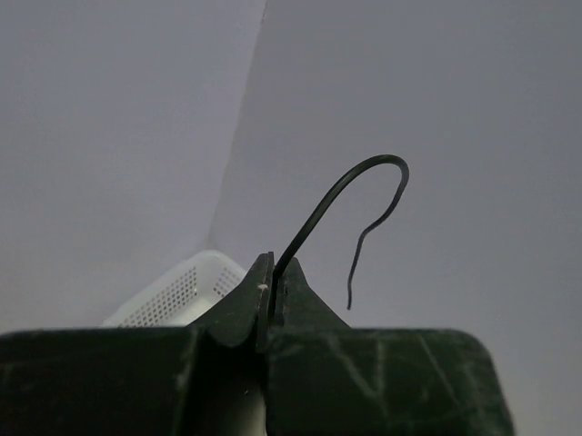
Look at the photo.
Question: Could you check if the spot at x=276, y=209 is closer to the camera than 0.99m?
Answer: yes

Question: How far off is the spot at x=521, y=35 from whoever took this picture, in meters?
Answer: Close to 0.31m.

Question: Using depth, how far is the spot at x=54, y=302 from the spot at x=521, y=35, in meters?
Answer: It's about 0.55m.

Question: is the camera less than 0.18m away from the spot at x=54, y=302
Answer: no

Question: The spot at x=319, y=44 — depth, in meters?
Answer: 0.40m.

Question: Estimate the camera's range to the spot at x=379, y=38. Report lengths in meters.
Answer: The spot at x=379, y=38 sits about 0.36m away.

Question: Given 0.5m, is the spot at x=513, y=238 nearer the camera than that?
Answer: yes

